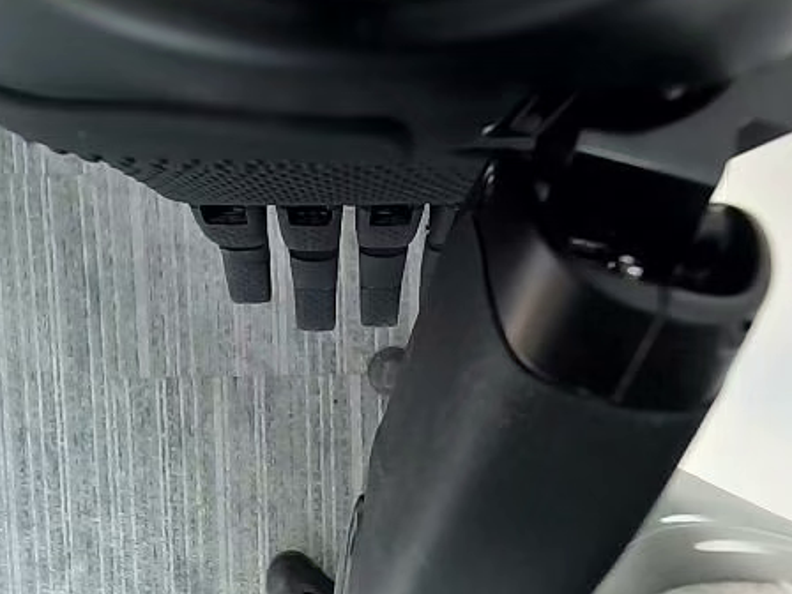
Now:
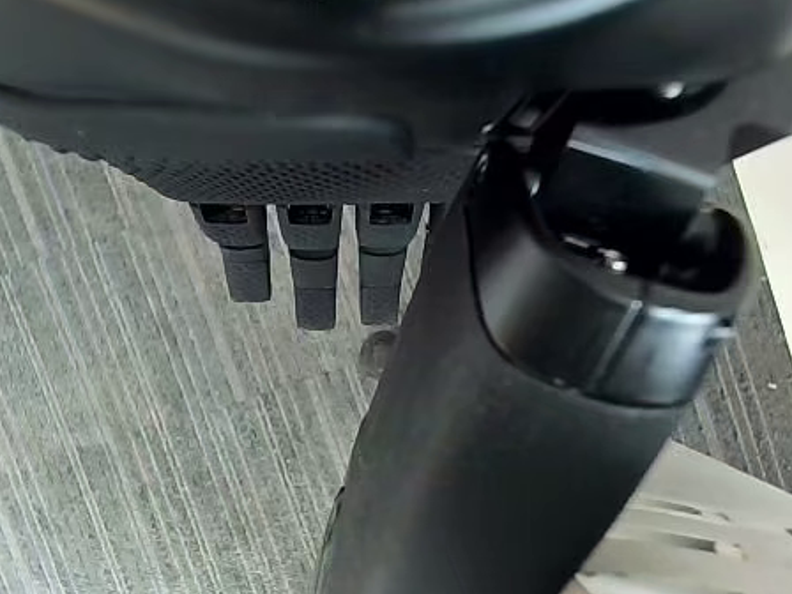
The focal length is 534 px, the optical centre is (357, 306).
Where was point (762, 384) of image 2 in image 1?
hidden
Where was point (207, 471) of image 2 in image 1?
[91, 433]
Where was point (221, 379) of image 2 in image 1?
[132, 350]
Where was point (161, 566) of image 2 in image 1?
[18, 510]
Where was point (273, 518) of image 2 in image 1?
[140, 498]
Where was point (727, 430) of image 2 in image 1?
hidden
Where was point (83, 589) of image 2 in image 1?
out of view
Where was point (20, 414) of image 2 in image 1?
out of view
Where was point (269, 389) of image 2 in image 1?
[175, 375]
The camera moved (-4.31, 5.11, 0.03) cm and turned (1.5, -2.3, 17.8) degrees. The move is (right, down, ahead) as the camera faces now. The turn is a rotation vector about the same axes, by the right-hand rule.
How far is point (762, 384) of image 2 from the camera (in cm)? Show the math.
Match in image 1: hidden, so can't triangulate
Estimated depth ~ 54.2 cm
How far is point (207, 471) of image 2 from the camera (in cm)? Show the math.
Match in image 1: (91, 433)
Lens distortion: small
With the camera's turn undone = (91, 433) rotated by (-1.5, 2.3, -17.8) degrees = (168, 517)
Disparity in y = 517 - 471 = 46 px
Pixels from centre = 517 - 306 = 211 px
Depth = (focal length * move down - pixels from centre * move ahead) / disparity = (534 * 5.11 - 211 * 0.03) / 46 = (2728.74 - 6.33) / 46 = 2722.41 / 46 = 59.2 cm
